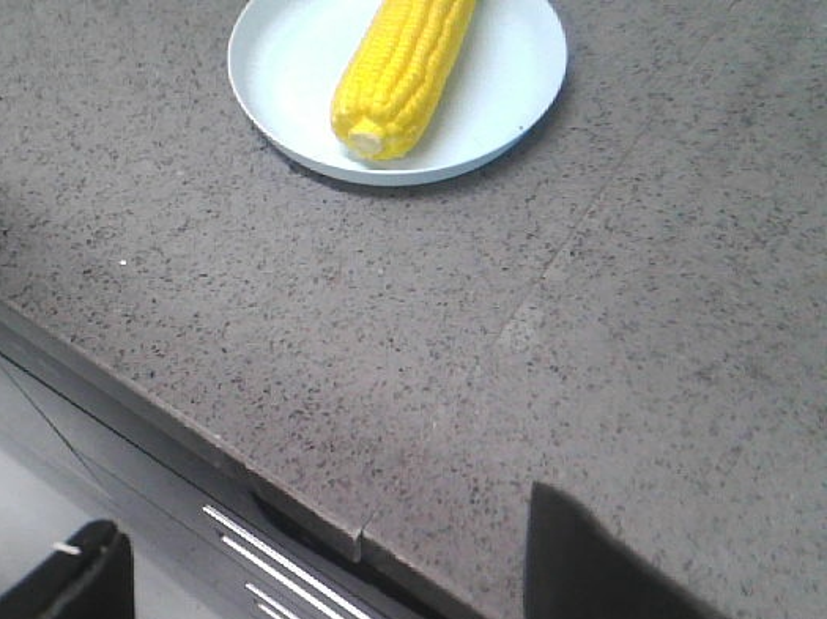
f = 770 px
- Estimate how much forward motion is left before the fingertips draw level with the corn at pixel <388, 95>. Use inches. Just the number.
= 11.6
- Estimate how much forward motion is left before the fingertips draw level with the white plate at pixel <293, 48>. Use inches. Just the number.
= 15.5
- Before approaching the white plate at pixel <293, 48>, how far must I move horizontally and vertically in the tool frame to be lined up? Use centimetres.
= 2.0 to the left; 8.2 up
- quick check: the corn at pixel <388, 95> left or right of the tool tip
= right
